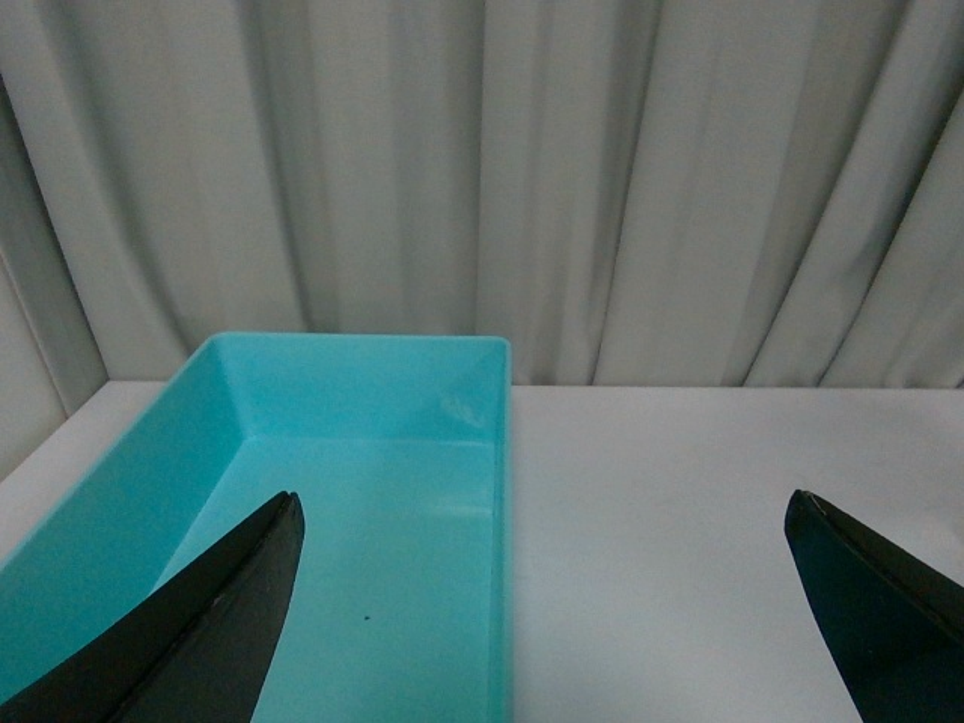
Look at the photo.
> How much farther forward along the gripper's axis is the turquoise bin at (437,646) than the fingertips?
15.1cm
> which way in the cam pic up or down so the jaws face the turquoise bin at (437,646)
down
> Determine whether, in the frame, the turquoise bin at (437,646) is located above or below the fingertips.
below
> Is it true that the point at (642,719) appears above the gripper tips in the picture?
no
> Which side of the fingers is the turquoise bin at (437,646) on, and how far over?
3.5cm left
